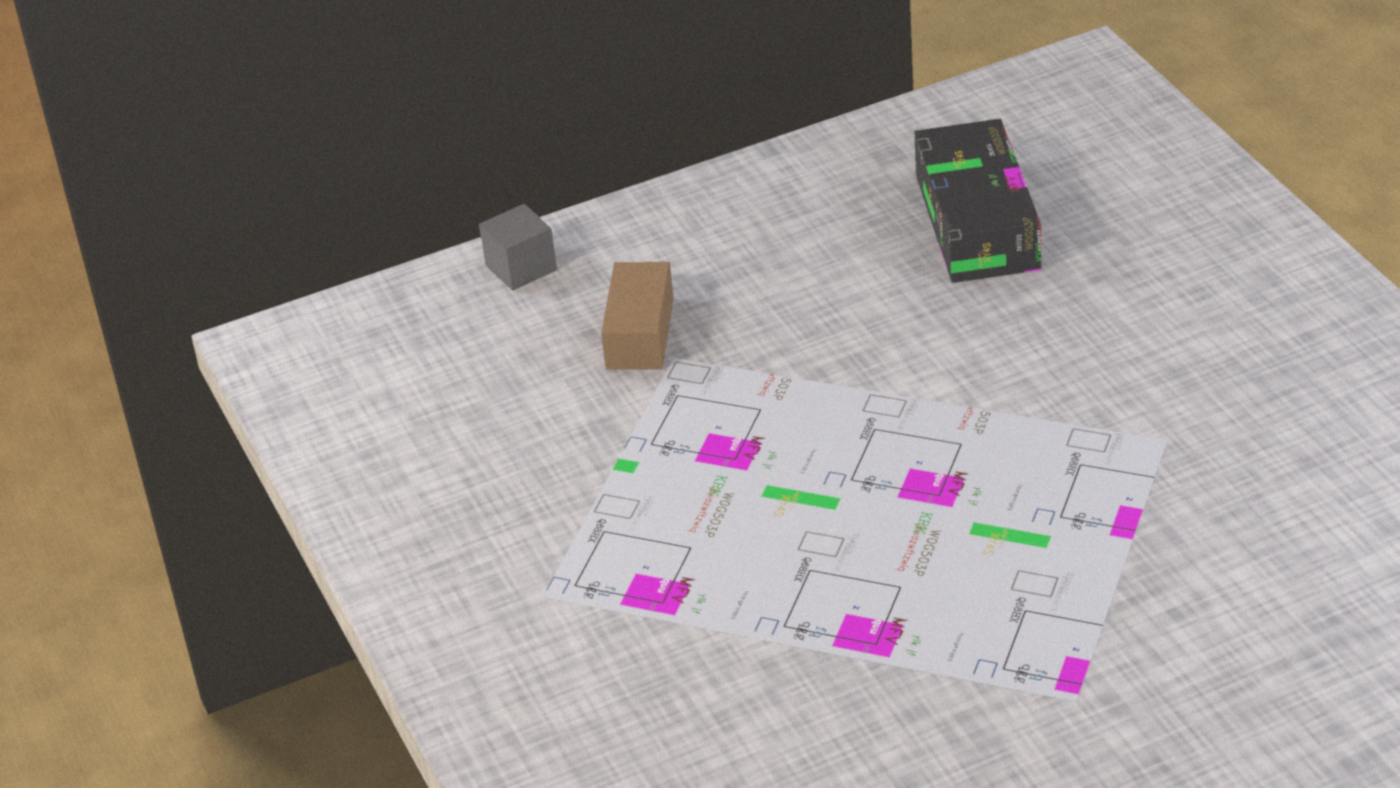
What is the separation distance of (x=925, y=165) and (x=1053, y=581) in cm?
34.3

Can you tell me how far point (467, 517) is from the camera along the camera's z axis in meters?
1.658

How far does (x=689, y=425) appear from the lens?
1.703 meters

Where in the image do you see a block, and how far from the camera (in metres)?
[518,247], 1.797 metres

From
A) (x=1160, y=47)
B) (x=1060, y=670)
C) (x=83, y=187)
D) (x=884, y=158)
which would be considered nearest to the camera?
(x=1060, y=670)

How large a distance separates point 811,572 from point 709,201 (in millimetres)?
349

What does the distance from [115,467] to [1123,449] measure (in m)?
1.267

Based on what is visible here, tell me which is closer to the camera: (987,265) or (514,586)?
(514,586)

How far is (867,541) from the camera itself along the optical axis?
1618 mm

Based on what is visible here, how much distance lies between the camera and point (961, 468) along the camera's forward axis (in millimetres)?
1657

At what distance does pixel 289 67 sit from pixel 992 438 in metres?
0.674

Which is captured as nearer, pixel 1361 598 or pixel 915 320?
pixel 1361 598

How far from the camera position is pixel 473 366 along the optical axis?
1760 millimetres

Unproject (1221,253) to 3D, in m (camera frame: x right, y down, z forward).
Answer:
(0.316, -0.085, 1.788)

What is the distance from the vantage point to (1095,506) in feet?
5.331

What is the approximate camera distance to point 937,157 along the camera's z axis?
182.3 cm

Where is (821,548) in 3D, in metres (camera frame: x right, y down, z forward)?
(0.067, 0.085, 1.616)

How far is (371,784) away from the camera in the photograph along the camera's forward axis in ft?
7.697
